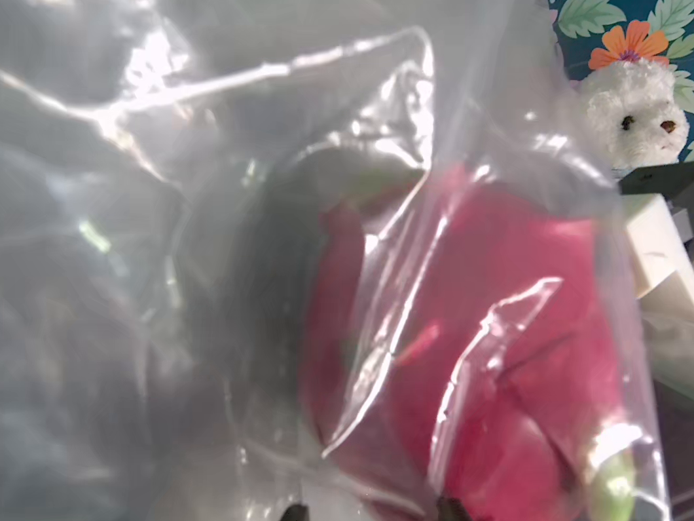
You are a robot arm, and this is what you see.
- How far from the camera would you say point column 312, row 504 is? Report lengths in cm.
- 14.2 centimeters
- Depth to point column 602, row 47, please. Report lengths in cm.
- 55.8 centimeters
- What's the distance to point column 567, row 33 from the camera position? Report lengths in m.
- 0.578 meters
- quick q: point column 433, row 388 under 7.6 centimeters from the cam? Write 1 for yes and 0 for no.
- 0
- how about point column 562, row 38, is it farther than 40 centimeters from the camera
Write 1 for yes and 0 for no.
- 1
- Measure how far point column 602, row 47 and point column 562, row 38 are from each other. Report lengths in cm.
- 5.4 centimeters
